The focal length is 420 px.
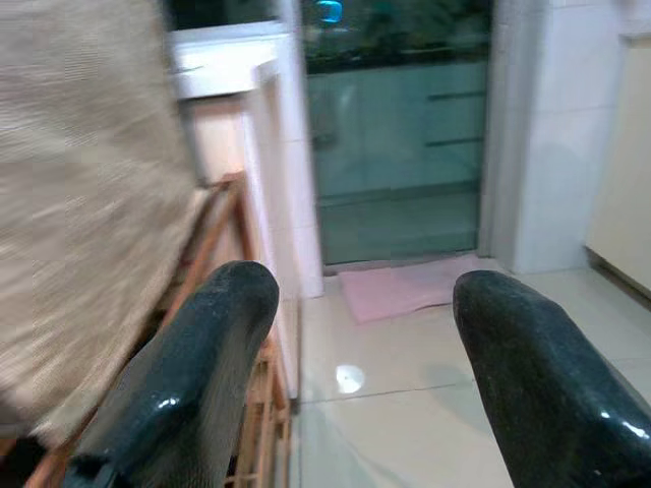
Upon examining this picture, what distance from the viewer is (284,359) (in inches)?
33.10

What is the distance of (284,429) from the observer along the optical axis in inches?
34.39

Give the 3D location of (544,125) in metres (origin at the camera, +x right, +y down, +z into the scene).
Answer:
(0.602, -0.332, 1.146)

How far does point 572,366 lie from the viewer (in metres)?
0.062

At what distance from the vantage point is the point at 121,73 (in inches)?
11.40

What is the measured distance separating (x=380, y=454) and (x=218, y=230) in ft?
2.156

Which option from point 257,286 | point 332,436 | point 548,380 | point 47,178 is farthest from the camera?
point 332,436

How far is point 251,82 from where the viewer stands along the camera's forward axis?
0.625 meters

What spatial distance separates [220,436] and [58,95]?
0.222 metres

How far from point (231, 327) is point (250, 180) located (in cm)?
64.7

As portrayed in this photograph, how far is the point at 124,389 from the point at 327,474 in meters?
0.938

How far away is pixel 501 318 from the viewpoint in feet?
0.260

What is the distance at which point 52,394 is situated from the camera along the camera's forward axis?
0.194 metres

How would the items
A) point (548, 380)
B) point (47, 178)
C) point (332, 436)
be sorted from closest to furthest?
point (548, 380) < point (47, 178) < point (332, 436)

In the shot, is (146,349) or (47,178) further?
(47,178)

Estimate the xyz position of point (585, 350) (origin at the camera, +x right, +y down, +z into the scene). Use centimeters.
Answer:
(4.0, 1.6, 6.4)

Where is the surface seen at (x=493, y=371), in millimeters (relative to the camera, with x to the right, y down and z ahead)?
(32, 25, 81)

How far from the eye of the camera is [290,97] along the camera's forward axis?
1.113m

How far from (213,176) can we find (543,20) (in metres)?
0.919

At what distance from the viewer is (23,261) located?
18.5 cm

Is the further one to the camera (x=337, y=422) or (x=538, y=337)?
(x=337, y=422)

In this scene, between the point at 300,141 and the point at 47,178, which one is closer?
the point at 47,178

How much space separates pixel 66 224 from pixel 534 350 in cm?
22.8
